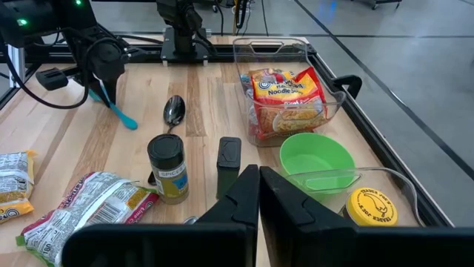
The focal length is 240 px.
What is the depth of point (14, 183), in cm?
32.5
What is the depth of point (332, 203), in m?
0.38
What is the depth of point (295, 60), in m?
0.68
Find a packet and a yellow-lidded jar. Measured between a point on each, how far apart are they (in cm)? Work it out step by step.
Packet: pixel (17, 179), depth: about 33.0 cm
Yellow-lidded jar: pixel (371, 210), depth: about 24.4 cm
Difference across the image: about 44.1 cm
Depth difference = 33.0 - 24.4 = 8.6 cm
Straight-line distance = sqrt(difference across the image^2 + depth difference^2) = sqrt(44.1^2 + 8.6^2) = 44.9 cm
